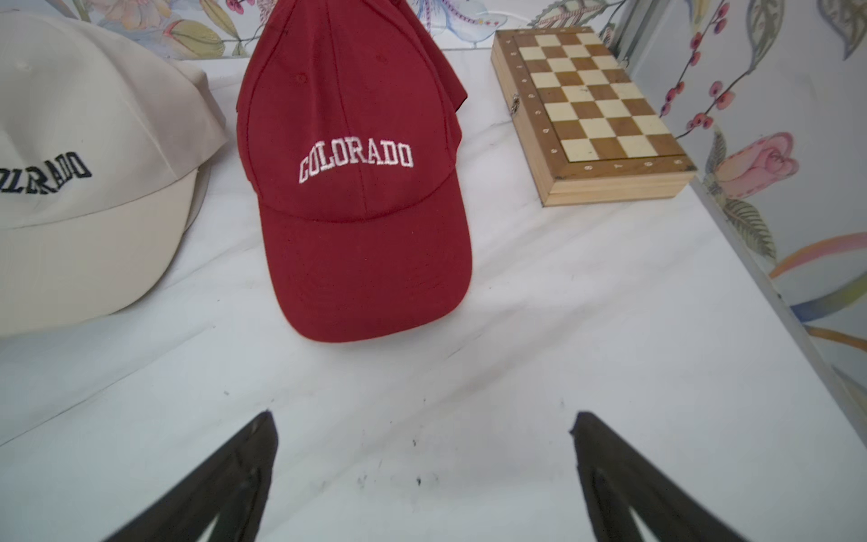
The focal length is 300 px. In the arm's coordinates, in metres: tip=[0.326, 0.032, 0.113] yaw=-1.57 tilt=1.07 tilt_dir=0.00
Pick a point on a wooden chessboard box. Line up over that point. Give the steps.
Wooden chessboard box: pixel (590, 113)
Spot straight below the gripper: (424, 456)
Offset right in the picture ~ 0.157 m
Offset up in the picture ~ 0.259 m
Picture right, in the arm's axes = (cos(yaw), sin(yaw)) = (cos(-1.57), sin(-1.57)) = (0.001, -1.000)
Picture up, in the arm's axes = (-sin(yaw), cos(yaw)) = (1.000, 0.001)
Move = offset right * picture right + offset up * picture up = 0.157 * (0.001, -1.000) + 0.259 * (1.000, 0.001) = (0.259, -0.157) m
New position = tip + move = (0.326, 0.032) + (0.259, -0.157) = (0.585, -0.125) m
Length of the move = sqrt(0.259**2 + (-0.157)**2) = 0.303 m
Lined up to begin with (within 0.02 m)? 0.303 >= 0.02, so no
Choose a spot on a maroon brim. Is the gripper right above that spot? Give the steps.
Maroon brim: pixel (369, 278)
Spot straight below the gripper: (424, 456)
Offset right in the picture ~ -0.038 m
Offset up in the picture ~ 0.094 m
Picture right, in the arm's axes = (cos(yaw), sin(yaw)) = (cos(-1.57), sin(-1.57)) = (0.001, -1.000)
Picture up, in the arm's axes = (-sin(yaw), cos(yaw)) = (1.000, 0.001)
Move = offset right * picture right + offset up * picture up = -0.038 * (0.001, -1.000) + 0.094 * (1.000, 0.001) = (0.094, 0.038) m
New position = tip + move = (0.326, 0.032) + (0.094, 0.038) = (0.420, 0.070) m
Length of the move = sqrt(0.094**2 + 0.038**2) = 0.101 m
Lined up (within 0.02 m)? 0.101 >= 0.02, so no
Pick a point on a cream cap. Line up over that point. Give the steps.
Cream cap: pixel (84, 187)
Spot straight below the gripper: (424, 456)
Offset right in the picture ~ -0.247 m
Offset up in the picture ~ 0.149 m
Picture right, in the arm's axes = (cos(yaw), sin(yaw)) = (cos(-1.57), sin(-1.57)) = (0.001, -1.000)
Picture up, in the arm's axes = (-sin(yaw), cos(yaw)) = (1.000, 0.001)
Move = offset right * picture right + offset up * picture up = -0.247 * (0.001, -1.000) + 0.149 * (1.000, 0.001) = (0.149, 0.247) m
New position = tip + move = (0.326, 0.032) + (0.149, 0.247) = (0.475, 0.279) m
Length of the move = sqrt(0.149**2 + 0.247**2) = 0.288 m
Lined up to begin with (within 0.02 m)? 0.288 >= 0.02, so no
